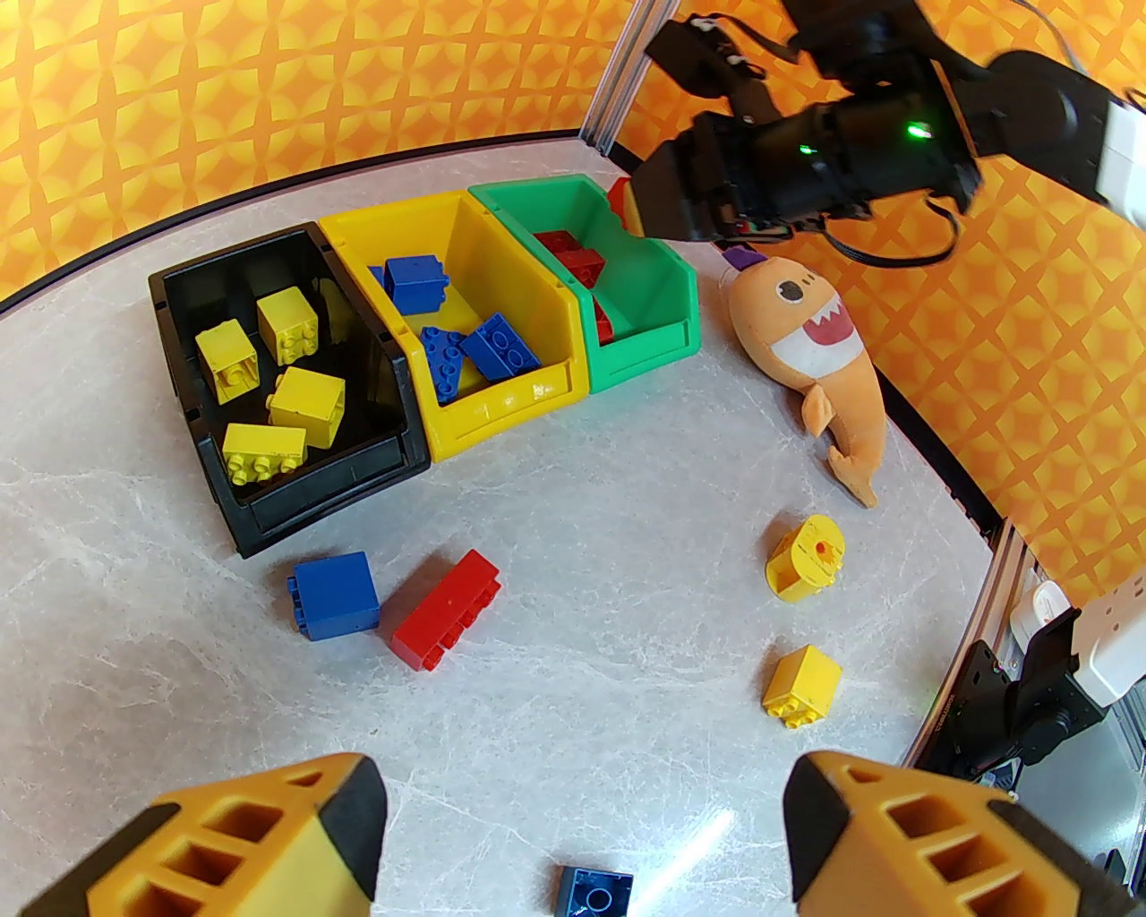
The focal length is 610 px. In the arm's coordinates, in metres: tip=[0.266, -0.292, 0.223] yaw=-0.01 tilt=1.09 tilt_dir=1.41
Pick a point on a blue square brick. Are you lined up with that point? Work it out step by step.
Blue square brick: at (333, 595)
Spot straight below the gripper: (419, 806)
Error right in the picture ≈ -0.051 m
Error up in the picture ≈ 0.095 m
Picture right, in the arm's axes = (cos(yaw), sin(yaw)) = (cos(-0.01), sin(-0.01)) = (1.000, -0.010)
Picture up, in the arm's axes = (-sin(yaw), cos(yaw)) = (0.010, 1.000)
Move = error right * picture right + error up * picture up = -0.051 * (1.000, -0.010) + 0.095 * (0.010, 1.000) = (-0.050, 0.096) m
New position = tip + move = (0.266, -0.292) + (-0.050, 0.096) = (0.216, -0.196) m
Length of the move = sqrt((-0.050)^2 + 0.096^2) = 0.108 m
Lined up (within 0.02 m)? 0.108 >= 0.02, so no
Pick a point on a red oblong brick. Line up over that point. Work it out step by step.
Red oblong brick: at (447, 610)
Spot straight below the gripper: (419, 806)
Error right in the picture ≈ 0.006 m
Error up in the picture ≈ 0.097 m
Picture right, in the arm's axes = (cos(yaw), sin(yaw)) = (cos(-0.01), sin(-0.01)) = (1.000, -0.010)
Picture up, in the arm's axes = (-sin(yaw), cos(yaw)) = (0.010, 1.000)
Move = error right * picture right + error up * picture up = 0.006 * (1.000, -0.010) + 0.097 * (0.010, 1.000) = (0.007, 0.097) m
New position = tip + move = (0.266, -0.292) + (0.007, 0.097) = (0.273, -0.195) m
Length of the move = sqrt(0.007^2 + 0.097^2) = 0.097 m
Lined up before the move (within 0.02 m)? 0.097 >= 0.02, so no
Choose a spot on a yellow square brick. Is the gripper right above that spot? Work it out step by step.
Yellow square brick: at (801, 685)
Spot straight below the gripper: (419, 806)
Error right in the picture ≈ 0.214 m
Error up in the picture ≈ 0.065 m
Picture right, in the arm's axes = (cos(yaw), sin(yaw)) = (cos(-0.01), sin(-0.01)) = (1.000, -0.010)
Picture up, in the arm's axes = (-sin(yaw), cos(yaw)) = (0.010, 1.000)
Move = error right * picture right + error up * picture up = 0.214 * (1.000, -0.010) + 0.065 * (0.010, 1.000) = (0.215, 0.063) m
New position = tip + move = (0.266, -0.292) + (0.215, 0.063) = (0.481, -0.229) m
Length of the move = sqrt(0.215^2 + 0.063^2) = 0.224 m
Lined up (within 0.02 m)? 0.224 >= 0.02, so no
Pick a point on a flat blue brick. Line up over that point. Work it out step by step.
Flat blue brick: at (595, 891)
Spot straight below the gripper: (419, 806)
Error right in the picture ≈ 0.085 m
Error up in the picture ≈ -0.044 m
Picture right, in the arm's axes = (cos(yaw), sin(yaw)) = (cos(-0.01), sin(-0.01)) = (1.000, -0.010)
Picture up, in the arm's axes = (-sin(yaw), cos(yaw)) = (0.010, 1.000)
Move = error right * picture right + error up * picture up = 0.085 * (1.000, -0.010) + (-0.044) * (0.010, 1.000) = (0.085, -0.045) m
New position = tip + move = (0.266, -0.292) + (0.085, -0.045) = (0.351, -0.337) m
Length of the move = sqrt(0.085^2 + (-0.045)^2) = 0.096 m
Lined up before the move (within 0.02 m)? 0.096 >= 0.02, so no
